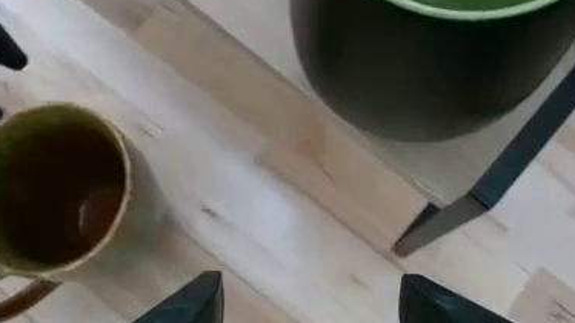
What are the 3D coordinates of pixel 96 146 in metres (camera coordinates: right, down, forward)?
(-0.125, -0.009, 0.321)

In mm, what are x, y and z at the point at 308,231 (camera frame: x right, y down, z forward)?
(15, 52, 367)

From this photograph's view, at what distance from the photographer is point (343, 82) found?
0.18 metres

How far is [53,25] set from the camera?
439mm

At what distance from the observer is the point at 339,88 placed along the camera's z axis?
7.18 inches

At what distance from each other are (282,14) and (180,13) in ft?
0.69

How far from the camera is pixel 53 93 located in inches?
16.49

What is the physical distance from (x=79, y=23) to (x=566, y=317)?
0.45 m

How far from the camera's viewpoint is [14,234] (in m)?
0.29

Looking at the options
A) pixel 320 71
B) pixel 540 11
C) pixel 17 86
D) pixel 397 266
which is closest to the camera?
pixel 540 11

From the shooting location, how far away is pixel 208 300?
0.09 m

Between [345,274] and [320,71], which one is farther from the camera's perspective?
[345,274]

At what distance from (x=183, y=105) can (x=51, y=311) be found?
0.19 m

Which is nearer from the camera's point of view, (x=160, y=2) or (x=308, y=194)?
(x=308, y=194)

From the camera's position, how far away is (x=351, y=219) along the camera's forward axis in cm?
36.8

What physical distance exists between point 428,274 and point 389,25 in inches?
9.92

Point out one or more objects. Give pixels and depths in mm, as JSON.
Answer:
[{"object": "green mug", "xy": [446, 22], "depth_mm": 131}]

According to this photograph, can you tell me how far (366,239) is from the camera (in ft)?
1.19
